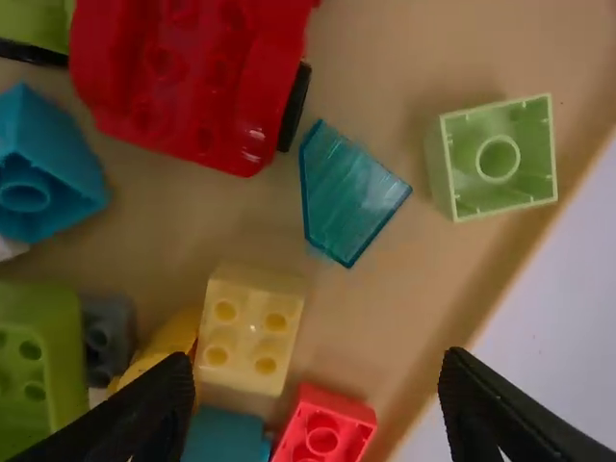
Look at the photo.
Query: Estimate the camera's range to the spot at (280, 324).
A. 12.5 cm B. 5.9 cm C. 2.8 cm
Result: A
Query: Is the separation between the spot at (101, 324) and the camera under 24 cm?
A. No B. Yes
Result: B
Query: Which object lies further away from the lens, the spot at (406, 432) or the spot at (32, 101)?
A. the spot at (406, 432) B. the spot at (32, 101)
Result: A
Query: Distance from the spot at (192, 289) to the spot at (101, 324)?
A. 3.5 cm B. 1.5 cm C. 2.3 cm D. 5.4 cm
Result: A
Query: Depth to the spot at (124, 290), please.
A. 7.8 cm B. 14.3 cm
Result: B
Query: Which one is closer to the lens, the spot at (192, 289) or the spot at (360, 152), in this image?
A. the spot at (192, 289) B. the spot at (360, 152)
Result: B
